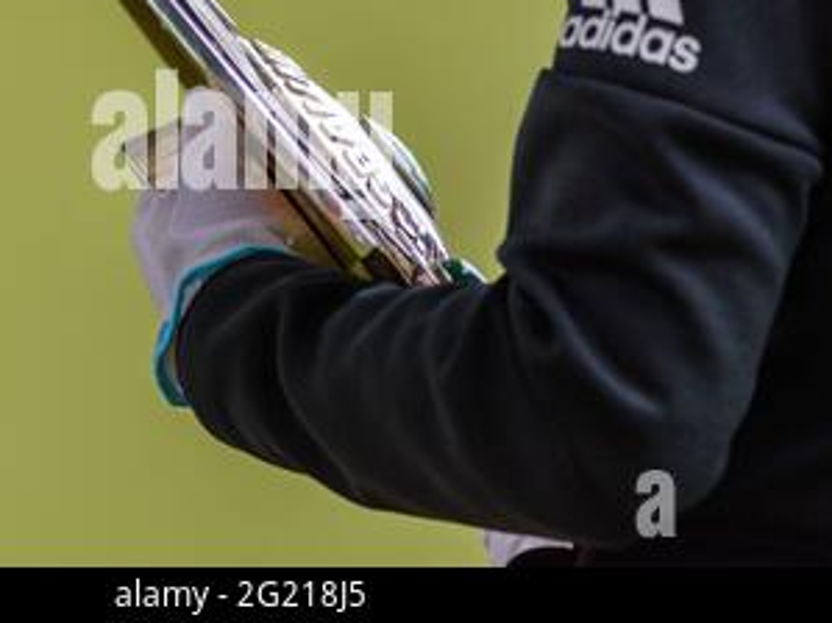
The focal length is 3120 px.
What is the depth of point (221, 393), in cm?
190.2
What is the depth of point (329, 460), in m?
1.85
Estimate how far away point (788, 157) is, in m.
1.71
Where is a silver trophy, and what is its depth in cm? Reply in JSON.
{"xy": [229, 62], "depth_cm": 201.9}
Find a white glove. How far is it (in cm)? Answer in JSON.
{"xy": [207, 248], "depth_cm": 198.0}
